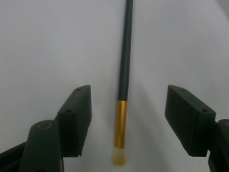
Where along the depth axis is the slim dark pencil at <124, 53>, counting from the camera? approx. 5in
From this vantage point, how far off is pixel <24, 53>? approx. 5in
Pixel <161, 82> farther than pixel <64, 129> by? approx. 3in
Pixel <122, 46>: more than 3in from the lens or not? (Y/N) Y
